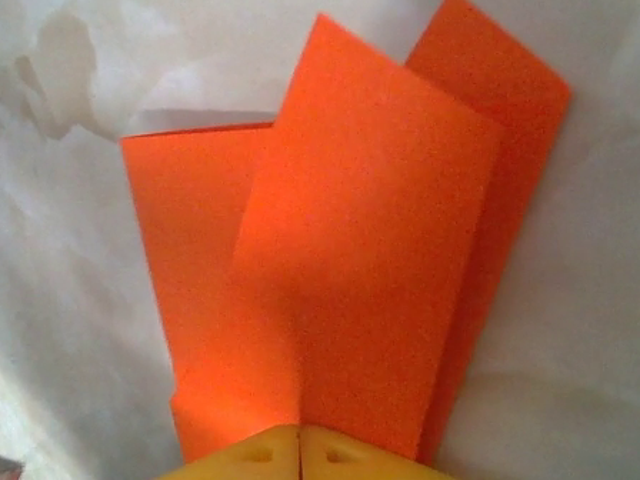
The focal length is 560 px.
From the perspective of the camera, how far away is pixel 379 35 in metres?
0.069

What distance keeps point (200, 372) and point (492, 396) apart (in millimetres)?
58

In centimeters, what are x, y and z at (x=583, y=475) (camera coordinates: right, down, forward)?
(3.1, 2.8, 6.8)

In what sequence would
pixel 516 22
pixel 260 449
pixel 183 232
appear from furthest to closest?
1. pixel 183 232
2. pixel 260 449
3. pixel 516 22

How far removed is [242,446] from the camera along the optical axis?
8.1 centimetres

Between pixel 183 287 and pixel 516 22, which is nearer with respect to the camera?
pixel 516 22

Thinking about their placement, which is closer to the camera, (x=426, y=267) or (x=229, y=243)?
(x=426, y=267)

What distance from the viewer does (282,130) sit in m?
0.080

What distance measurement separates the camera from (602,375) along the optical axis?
0.063 meters

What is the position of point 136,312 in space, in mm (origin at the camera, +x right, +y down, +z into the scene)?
(-43, 17, 130)

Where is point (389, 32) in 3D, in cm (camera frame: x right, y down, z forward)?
(0.8, -2.5, 6.8)

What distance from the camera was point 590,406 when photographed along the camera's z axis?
0.213 feet

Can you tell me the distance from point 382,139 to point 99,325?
0.106 meters

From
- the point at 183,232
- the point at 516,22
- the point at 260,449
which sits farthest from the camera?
the point at 183,232

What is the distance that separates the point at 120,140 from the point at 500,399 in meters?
0.081

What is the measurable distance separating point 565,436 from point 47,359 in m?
0.165

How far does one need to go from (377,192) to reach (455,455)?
0.128 ft

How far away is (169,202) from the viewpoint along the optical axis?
0.104 m

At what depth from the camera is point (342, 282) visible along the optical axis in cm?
8.1

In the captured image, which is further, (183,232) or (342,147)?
(183,232)

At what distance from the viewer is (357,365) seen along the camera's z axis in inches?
3.29

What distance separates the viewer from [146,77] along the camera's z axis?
10.3cm

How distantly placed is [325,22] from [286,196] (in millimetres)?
25
